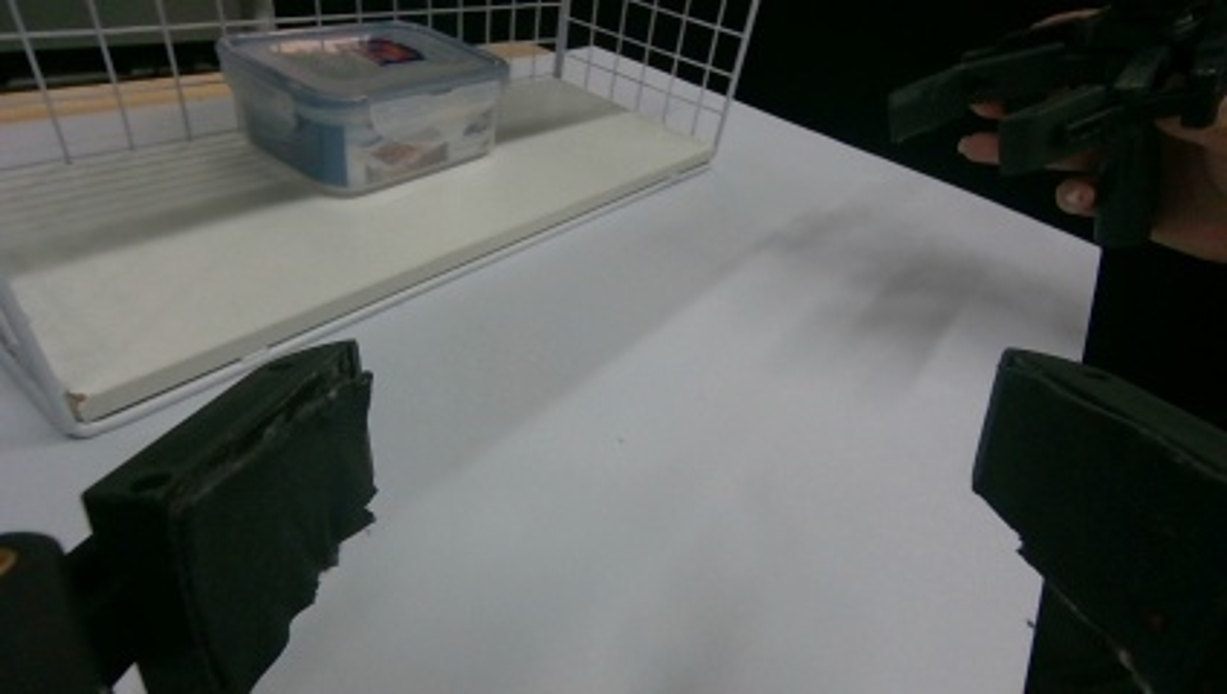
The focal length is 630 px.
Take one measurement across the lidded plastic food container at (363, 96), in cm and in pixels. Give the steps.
Physical span: about 12.7 cm
Edge pixels: (242, 120), (501, 94)
Span in the image = sqrt((501 - 242)^2 + (120 - 94)^2) = 260 px
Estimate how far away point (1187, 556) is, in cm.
6.2
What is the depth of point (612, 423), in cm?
23.5
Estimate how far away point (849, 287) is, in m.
0.354
